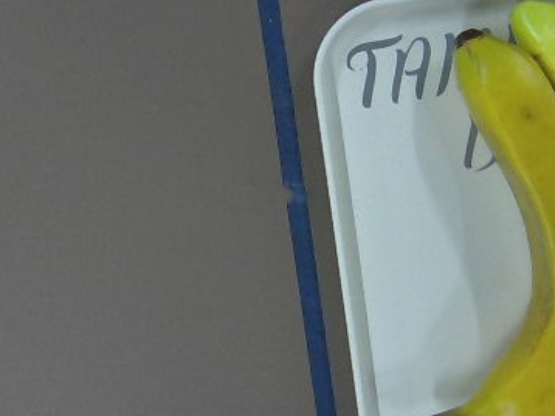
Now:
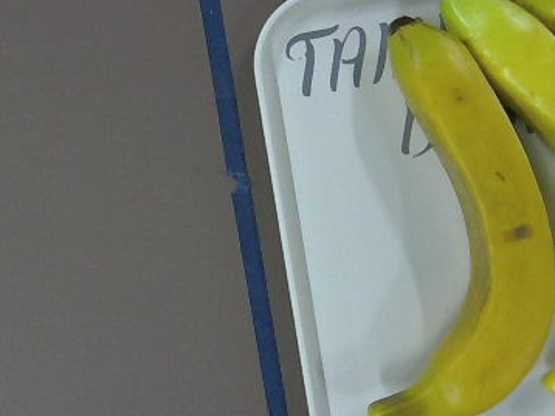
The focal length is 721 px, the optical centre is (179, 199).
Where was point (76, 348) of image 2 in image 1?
[129, 353]
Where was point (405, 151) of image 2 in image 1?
[467, 165]
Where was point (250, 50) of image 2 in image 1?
[310, 60]
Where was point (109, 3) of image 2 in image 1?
[167, 11]
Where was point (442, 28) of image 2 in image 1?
[511, 42]
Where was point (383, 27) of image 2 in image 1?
[449, 38]
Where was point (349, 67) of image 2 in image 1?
[412, 79]
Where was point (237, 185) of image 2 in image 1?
[293, 196]
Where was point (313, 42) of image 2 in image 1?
[375, 53]
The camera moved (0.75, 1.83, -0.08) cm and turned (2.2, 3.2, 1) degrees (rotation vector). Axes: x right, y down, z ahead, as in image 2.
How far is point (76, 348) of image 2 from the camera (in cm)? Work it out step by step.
Match in image 1: (129, 353)
Lens distortion: small
Without the rotation = (129, 353) rotated by (-2.2, -3.2, -1) degrees = (91, 384)
Disparity in y = 384 − 348 = 36 px
Pixels from centre = 384 − 199 = 185 px
Depth = (focal length × move down − pixels from centre × move ahead) ÷ disparity = (721 × 1.83 − 185 × (-0.08)) ÷ 36 = (1319.43 − (-14.8)) ÷ 36 = 1334.23 ÷ 36 = 37.1 cm
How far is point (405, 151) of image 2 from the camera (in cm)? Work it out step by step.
Match in image 1: (467, 165)
Lens distortion: small
Without the rotation = (467, 165) rotated by (-2.2, -3.2, -1) degrees = (421, 189)
Disparity in y = 189 − 151 = 38 px
Pixels from centre = 189 − 199 = -10 px
Depth = (focal length × move down − pixels from centre × move ahead) ÷ disparity = (721 × 1.83 − (-10) × (-0.08)) ÷ 38 = (1319.43 − 0.8) ÷ 38 = 1318.63 ÷ 38 = 34.7 cm
